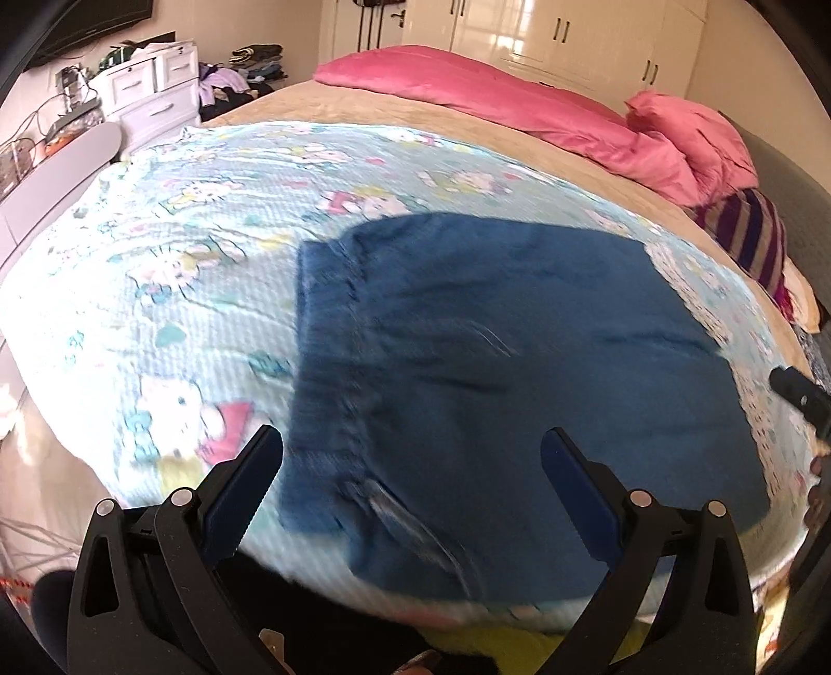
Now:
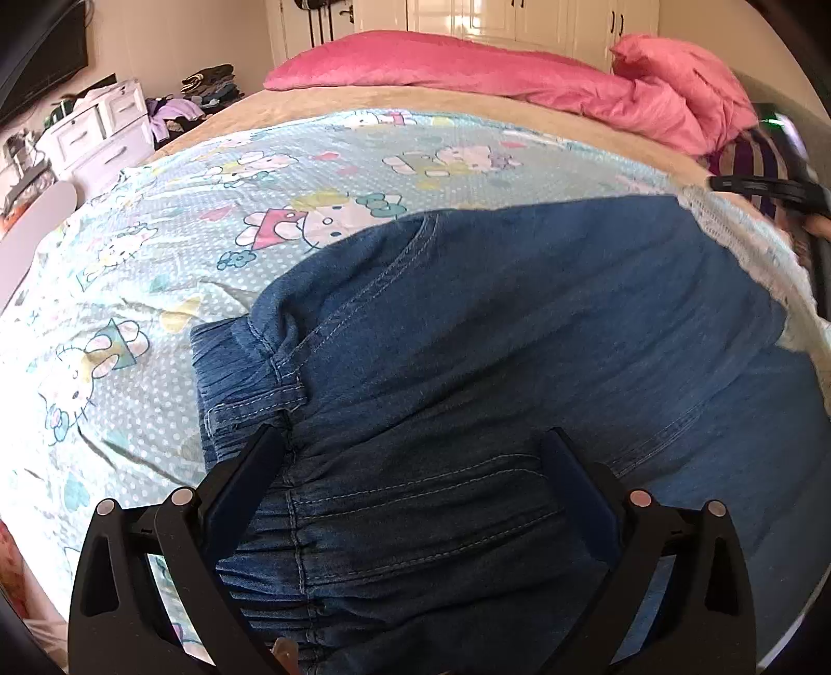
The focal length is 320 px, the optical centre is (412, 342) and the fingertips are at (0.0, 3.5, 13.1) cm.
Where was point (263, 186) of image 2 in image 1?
[330, 173]
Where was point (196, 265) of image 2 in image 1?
[285, 215]
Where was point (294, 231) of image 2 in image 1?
[356, 208]
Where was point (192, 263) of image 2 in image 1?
[282, 213]
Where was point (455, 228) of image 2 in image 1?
[454, 222]
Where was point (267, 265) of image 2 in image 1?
[339, 224]
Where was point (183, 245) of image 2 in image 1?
[271, 200]
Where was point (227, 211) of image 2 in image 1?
[305, 185]
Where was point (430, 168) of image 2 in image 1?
[448, 185]
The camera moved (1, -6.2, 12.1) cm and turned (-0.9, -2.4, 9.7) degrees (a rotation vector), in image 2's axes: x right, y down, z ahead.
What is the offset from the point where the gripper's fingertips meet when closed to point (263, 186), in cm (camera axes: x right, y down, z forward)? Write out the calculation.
Same point in image 1: (330, 173)
Lens distortion: too large to triangulate
Depth by eye ≈ 25.2 cm
Right of the camera ≈ -14.1 cm
Down from the camera ≈ -14.8 cm
Offset = (right, down, depth) - fingertips = (-14.1, -14.8, 25.2) - (0.0, 3.5, 13.1) = (-14.1, -18.3, 12.1) cm
Would closing now pinch that exact spot? no
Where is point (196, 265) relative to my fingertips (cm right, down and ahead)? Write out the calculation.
Same point in image 1: (285, 215)
Lens distortion: too large to triangulate
Depth by eye ≈ 18.6 cm
Right of the camera ≈ -15.5 cm
Down from the camera ≈ -5.5 cm
Offset = (right, down, depth) - fingertips = (-15.5, -5.5, 18.6) - (0.0, 3.5, 13.1) = (-15.5, -9.0, 5.5) cm
Would closing now pinch that exact spot? no
